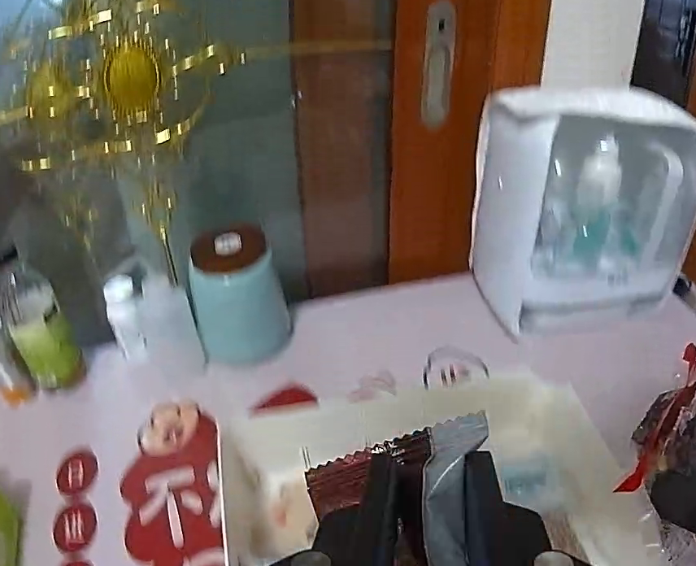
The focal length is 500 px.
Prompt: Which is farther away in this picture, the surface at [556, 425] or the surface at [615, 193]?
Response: surface at [615, 193]

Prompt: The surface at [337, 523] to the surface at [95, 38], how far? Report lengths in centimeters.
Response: 54.6

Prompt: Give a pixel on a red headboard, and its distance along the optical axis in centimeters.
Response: Not visible.

